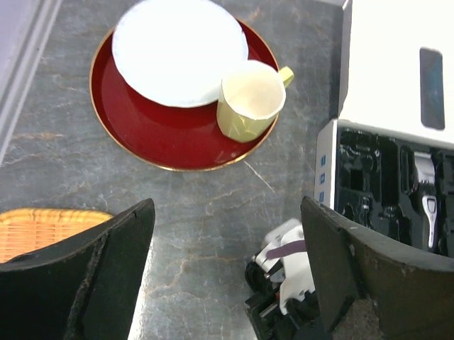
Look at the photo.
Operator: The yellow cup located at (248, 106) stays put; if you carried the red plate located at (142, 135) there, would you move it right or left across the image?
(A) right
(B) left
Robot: A
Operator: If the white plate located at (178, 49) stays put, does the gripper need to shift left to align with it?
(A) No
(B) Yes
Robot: B
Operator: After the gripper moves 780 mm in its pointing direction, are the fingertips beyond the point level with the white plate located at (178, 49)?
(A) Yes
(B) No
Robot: A
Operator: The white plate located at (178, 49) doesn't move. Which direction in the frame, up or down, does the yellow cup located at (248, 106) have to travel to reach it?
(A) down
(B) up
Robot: B
